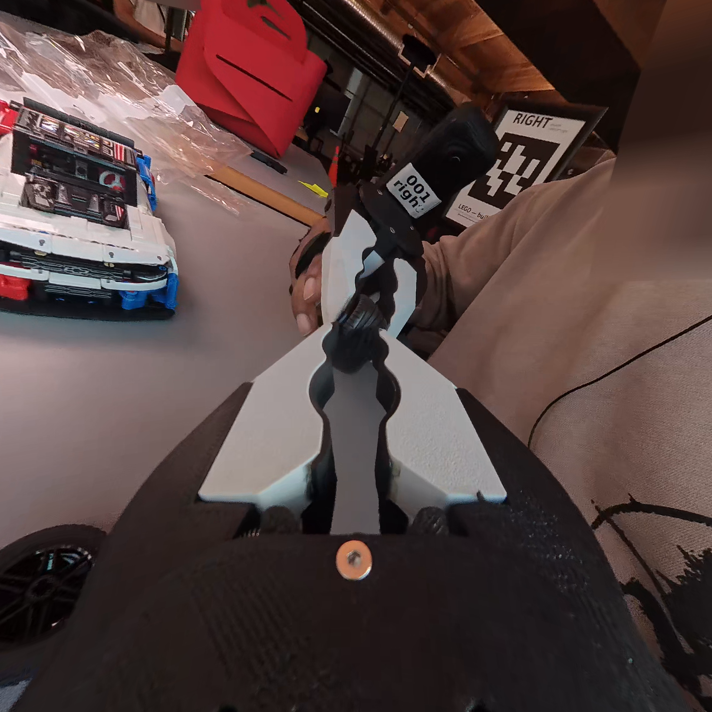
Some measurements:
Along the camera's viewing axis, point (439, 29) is 4.811 meters out.
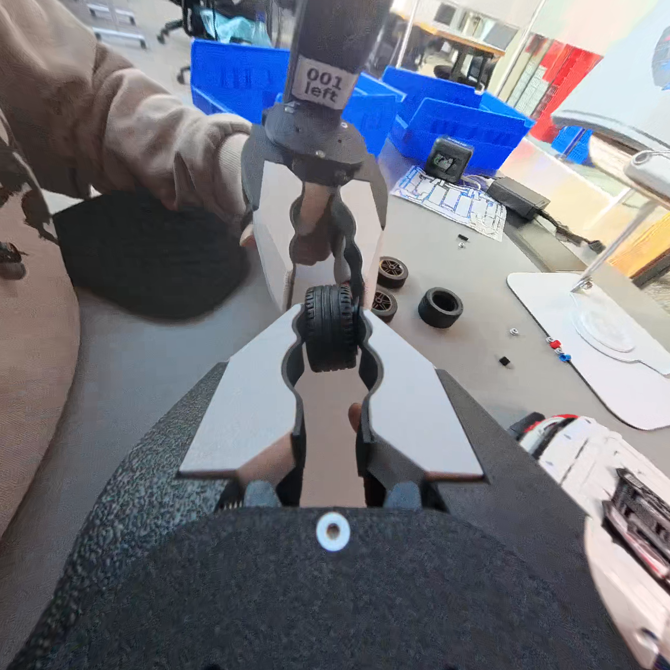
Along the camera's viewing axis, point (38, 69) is 0.214 meters out.
